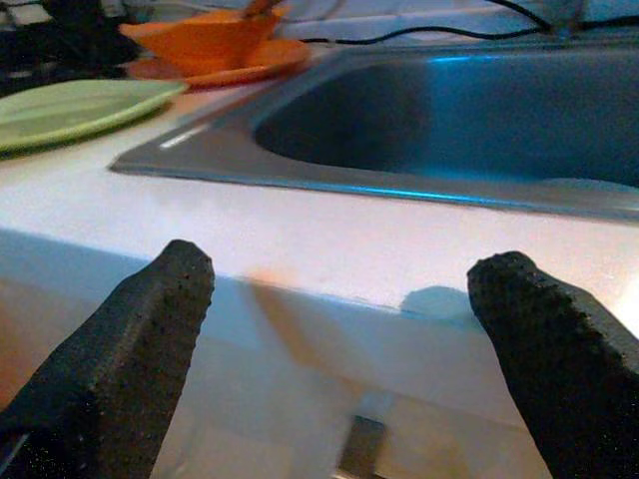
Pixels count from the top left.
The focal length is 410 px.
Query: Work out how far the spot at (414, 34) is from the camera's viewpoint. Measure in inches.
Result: About 21.6 in.
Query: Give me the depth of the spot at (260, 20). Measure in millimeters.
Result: About 426 mm.
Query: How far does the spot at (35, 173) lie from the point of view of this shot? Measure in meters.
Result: About 0.250 m.
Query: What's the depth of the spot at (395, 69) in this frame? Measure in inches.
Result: About 19.0 in.
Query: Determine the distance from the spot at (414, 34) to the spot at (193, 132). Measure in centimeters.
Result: About 40.5 cm.
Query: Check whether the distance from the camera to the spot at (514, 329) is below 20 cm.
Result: Yes.
